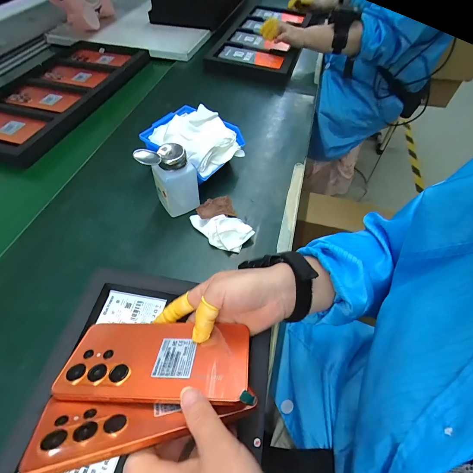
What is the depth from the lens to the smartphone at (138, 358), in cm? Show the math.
Opposite edges: (55, 378), (248, 377)
Physical size across the view ≈ 18.1 cm
Size in pixels = √((248 - 55)² + (378 - 377)²) = 193 px
Focal length ≈ 270 px
Depth = focal length · physical size / size in pixels = 270 · 18.1 / 193 = 25.3 cm
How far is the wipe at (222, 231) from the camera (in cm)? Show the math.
Opposite edges: (189, 218), (254, 233)
Physical size across the view ≈ 10.0 cm
Size in pixels = √((254 - 189)² + (233 - 218)²) = 67 px
Depth = focal length · physical size / size in pixels = 270 · 10.0 / 67 = 40.3 cm
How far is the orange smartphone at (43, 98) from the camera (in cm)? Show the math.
Opposite edges: (5, 100), (81, 96)
Physical size across the view ≈ 17.4 cm
Size in pixels = √((81 - 5)² + (100 - 96)²) = 76 px
Depth = focal length · physical size / size in pixels = 270 · 17.4 / 76 = 61.8 cm
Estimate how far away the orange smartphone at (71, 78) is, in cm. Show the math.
Opposite edges: (46, 71), (103, 80)
Physical size across the view ≈ 14.8 cm
Size in pixels = √((103 - 46)² + (80 - 71)²) = 58 px
Depth = focal length · physical size / size in pixels = 270 · 14.8 / 58 = 68.9 cm
